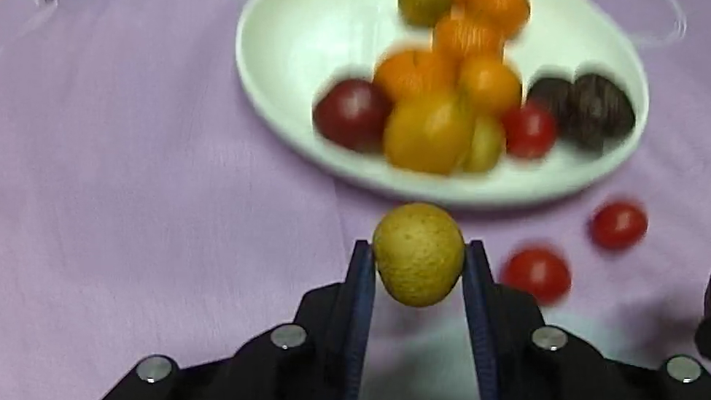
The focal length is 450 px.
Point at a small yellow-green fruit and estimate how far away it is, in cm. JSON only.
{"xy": [418, 253], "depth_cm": 11.1}
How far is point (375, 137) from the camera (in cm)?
19.8
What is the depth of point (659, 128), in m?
0.277
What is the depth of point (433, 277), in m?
0.111
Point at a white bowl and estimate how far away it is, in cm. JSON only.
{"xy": [300, 25], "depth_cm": 28.4}
